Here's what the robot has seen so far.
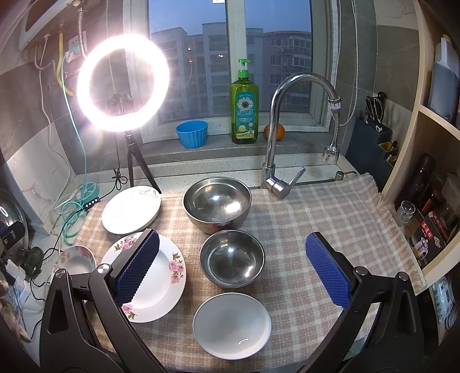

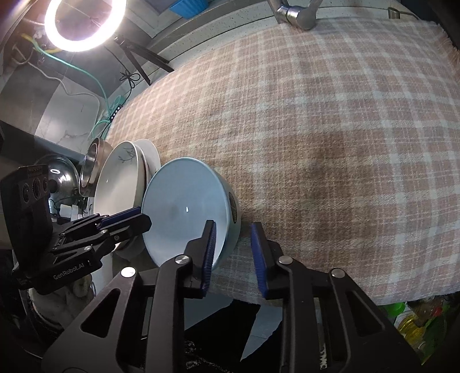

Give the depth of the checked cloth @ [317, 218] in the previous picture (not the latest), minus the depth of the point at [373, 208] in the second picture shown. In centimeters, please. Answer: 28.1 centimeters
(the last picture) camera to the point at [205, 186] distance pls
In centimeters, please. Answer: 16.3 centimeters
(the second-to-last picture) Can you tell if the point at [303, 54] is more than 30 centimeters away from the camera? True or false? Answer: True
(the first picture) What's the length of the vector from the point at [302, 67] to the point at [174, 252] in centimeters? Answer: 76.8 centimeters
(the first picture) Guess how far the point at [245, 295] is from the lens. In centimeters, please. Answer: 22.1 centimeters
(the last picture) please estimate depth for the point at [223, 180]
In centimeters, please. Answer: 13.9 centimeters
